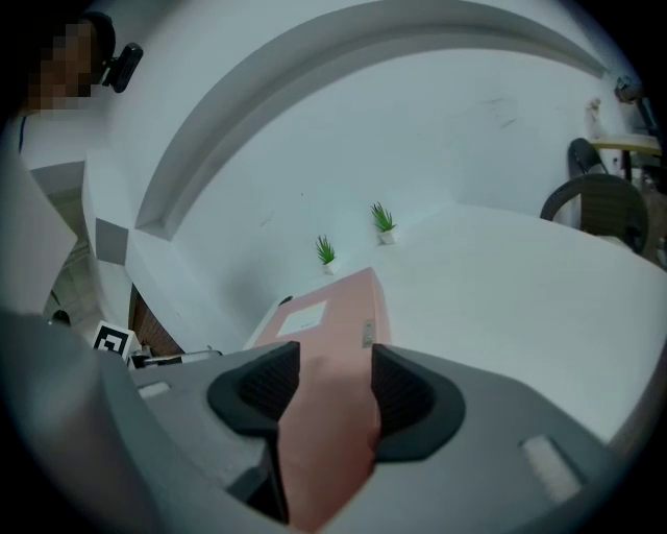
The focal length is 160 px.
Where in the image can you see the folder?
[336, 334]

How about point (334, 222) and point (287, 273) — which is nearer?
point (334, 222)

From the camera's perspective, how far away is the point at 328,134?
42.1 cm

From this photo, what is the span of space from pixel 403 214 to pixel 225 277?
820 mm

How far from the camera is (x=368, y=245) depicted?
1.793 feet

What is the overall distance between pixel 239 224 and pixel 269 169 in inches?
9.83

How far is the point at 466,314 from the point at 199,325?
1.063 m

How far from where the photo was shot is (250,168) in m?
0.484

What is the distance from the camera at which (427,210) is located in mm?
476

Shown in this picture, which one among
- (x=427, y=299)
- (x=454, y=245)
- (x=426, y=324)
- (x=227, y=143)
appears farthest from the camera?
(x=227, y=143)

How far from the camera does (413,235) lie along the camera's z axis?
472mm

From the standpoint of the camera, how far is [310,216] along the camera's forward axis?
0.531 metres

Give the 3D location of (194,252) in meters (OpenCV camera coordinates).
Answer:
(-0.717, -0.066, 0.651)

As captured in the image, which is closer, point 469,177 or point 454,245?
point 454,245

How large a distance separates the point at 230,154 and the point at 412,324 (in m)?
0.787

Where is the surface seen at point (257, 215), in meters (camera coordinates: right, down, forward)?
(-0.289, -0.191, 0.549)

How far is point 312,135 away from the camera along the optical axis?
1.398ft

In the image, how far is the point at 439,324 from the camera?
0.228 meters
